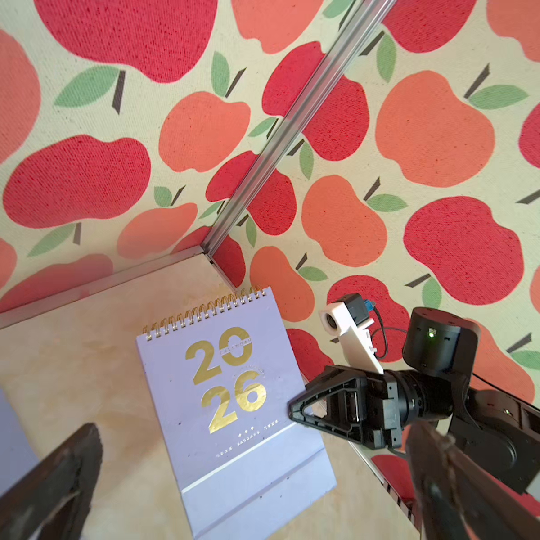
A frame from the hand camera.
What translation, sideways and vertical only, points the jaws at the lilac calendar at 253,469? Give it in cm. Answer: The lateral and vertical move bringing the gripper in line with the lilac calendar at 253,469 is 0.4 centimetres right and 20.3 centimetres down.
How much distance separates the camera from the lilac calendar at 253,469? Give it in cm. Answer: The lilac calendar at 253,469 is at a depth of 28.5 centimetres.
